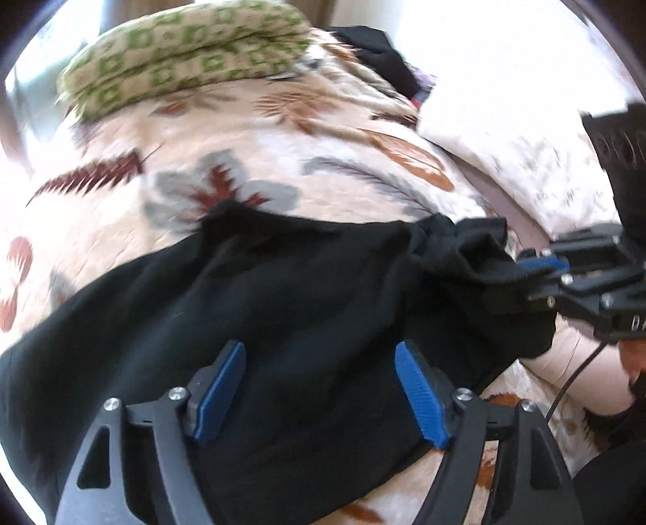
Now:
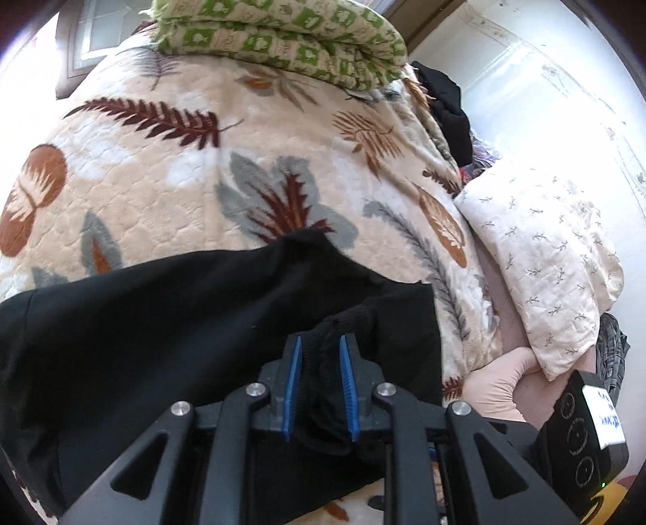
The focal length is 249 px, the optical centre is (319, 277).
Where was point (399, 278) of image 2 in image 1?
[364, 220]
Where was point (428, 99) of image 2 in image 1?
[354, 52]
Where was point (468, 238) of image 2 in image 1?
[447, 162]
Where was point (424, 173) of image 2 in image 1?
[372, 117]
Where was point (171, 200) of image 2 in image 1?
[109, 234]
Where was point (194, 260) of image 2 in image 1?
[121, 272]
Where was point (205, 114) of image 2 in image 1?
[127, 154]
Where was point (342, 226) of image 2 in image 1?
[280, 191]
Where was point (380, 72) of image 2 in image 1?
[289, 47]
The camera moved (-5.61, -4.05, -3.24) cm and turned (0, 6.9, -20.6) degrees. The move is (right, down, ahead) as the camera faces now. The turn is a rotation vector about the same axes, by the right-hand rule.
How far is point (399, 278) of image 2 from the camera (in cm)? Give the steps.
Same point in image 1: (364, 220)
Lens distortion: small
With the camera's turn undone = (364, 220) rotated by (0, -6.9, 20.6) degrees = (351, 235)
Disparity in x = 351 − 399 = -48 px
Pixels from centre = 351 − 319 = 32 px
Depth = (focal length × move right − pixels from centre × move ahead) ÷ disparity = (249 × (-5.61) − 32 × (-3.24)) ÷ (-48) = (-1396.89 − (-103.68)) ÷ (-48) = -1293.21 ÷ (-48) = 26.9 cm
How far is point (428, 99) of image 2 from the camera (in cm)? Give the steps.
Same point in image 1: (354, 52)
Lens distortion: too large to triangulate
Estimated depth ≈ 45.2 cm
